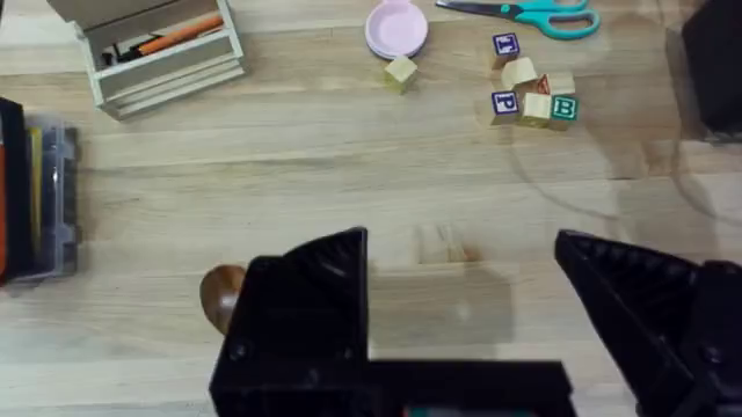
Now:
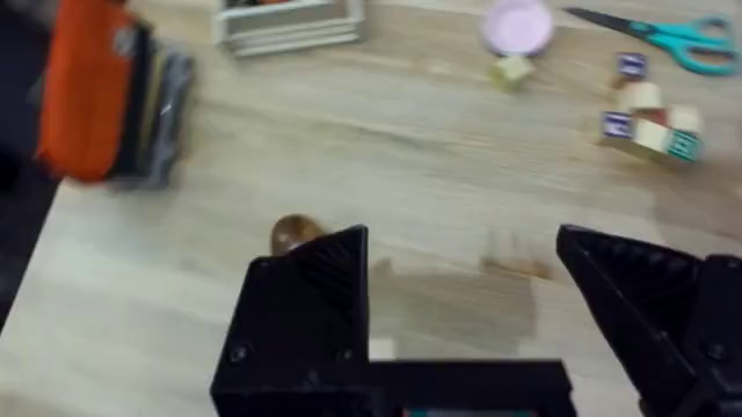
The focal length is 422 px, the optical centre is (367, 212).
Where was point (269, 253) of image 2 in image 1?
[204, 310]
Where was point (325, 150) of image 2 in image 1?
[237, 190]
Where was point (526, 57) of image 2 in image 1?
[410, 56]
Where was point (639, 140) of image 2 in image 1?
[527, 112]
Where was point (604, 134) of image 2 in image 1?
[496, 114]
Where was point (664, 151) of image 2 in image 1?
[550, 116]
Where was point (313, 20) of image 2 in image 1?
[193, 63]
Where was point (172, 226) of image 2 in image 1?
[92, 311]
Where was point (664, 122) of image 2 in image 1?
[545, 90]
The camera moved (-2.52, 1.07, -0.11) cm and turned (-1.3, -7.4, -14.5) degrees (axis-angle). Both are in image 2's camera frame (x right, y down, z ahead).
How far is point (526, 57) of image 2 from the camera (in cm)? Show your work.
Match in image 1: (410, 56)
Lens distortion: small
Without the rotation = (410, 56) rotated by (1.3, 7.4, 14.5) degrees = (507, 64)
Shift in x = 507 - 526 = -19 px
Pixels from centre = 507 - 367 = 140 px
Depth = (focal length × move right - pixels from centre × move ahead) / shift = (422 × (-2.52) - 140 × (-0.11)) / (-19) = (-1063.44 - (-15.4)) / (-19) = -1048.04 / (-19) = 55.2 cm
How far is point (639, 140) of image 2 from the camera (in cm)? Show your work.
Match in image 1: (527, 112)
Lens distortion: small
Without the rotation = (527, 112) rotated by (1.3, 7.4, 14.5) degrees = (617, 149)
Shift in x = 617 - 639 = -22 px
Pixels from centre = 617 - 367 = 250 px
Depth = (focal length × move right - pixels from centre × move ahead) / shift = (422 × (-2.52) - 250 × (-0.11)) / (-22) = (-1063.44 - (-27.5)) / (-22) = -1035.94 / (-22) = 47.1 cm
